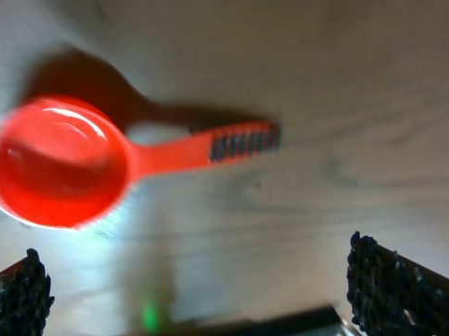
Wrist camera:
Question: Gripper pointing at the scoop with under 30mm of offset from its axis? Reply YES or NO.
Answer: NO

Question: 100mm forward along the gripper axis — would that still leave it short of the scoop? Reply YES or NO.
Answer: NO

